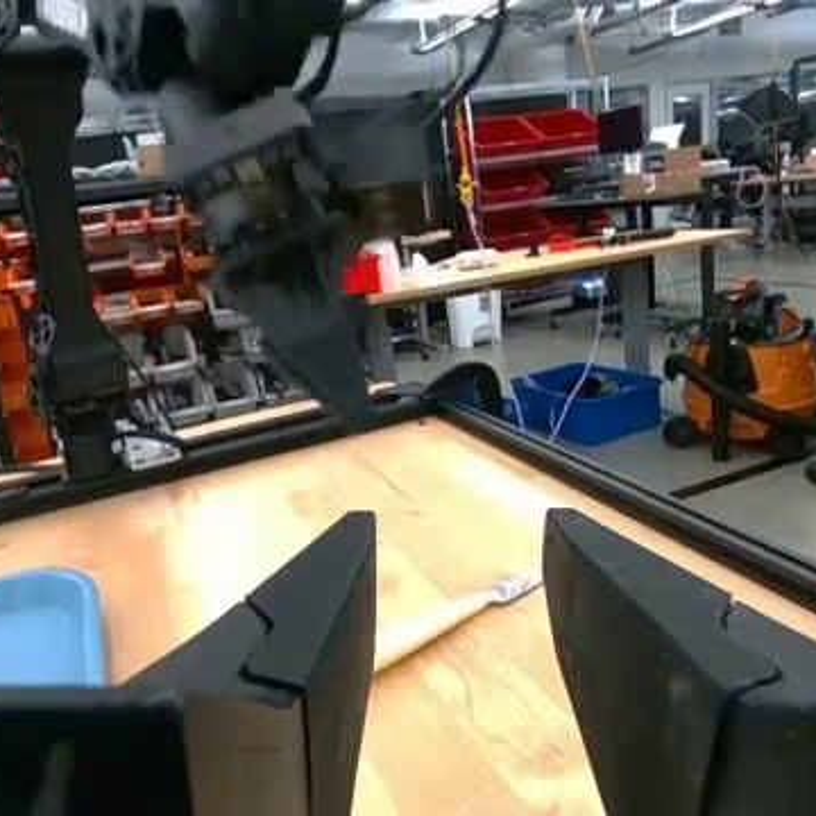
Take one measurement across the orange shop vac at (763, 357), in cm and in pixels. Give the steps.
True size: about 53.9 cm
Opposite edges: (761, 286), (766, 444)
Size in the image = sqrt((766 - 761)^2 + (444 - 286)^2) = 158 px
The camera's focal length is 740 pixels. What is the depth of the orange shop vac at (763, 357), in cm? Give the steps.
Depth = focal length * true size / size in the image = 740 * 53.9 / 158 = 252.4 cm
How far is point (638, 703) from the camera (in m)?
0.07
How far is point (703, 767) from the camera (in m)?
0.06
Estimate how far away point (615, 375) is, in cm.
304.2
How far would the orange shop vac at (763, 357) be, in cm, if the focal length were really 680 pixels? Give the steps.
Depth = focal length * true size / size in the image = 680 * 53.9 / 158 = 232.0 cm
